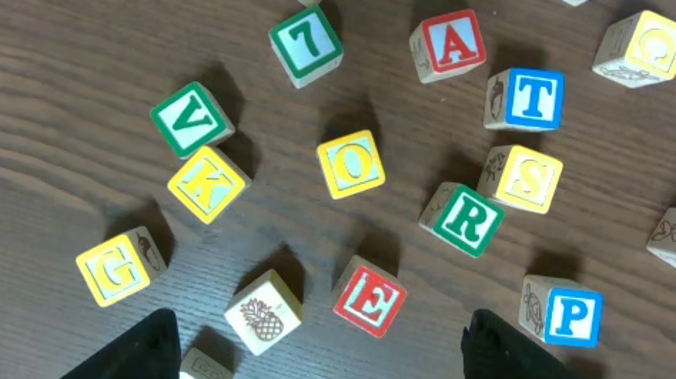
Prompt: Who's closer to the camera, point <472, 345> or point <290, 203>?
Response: point <472, 345>

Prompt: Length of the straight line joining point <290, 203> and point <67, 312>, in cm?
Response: 14.4 cm

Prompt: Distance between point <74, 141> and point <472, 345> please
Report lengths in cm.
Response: 25.0 cm

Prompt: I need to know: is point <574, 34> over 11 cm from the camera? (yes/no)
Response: yes

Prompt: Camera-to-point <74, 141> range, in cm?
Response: 25.9 cm

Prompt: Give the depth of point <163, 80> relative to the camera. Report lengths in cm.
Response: 26.1 cm

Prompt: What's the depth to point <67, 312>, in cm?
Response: 26.4 cm

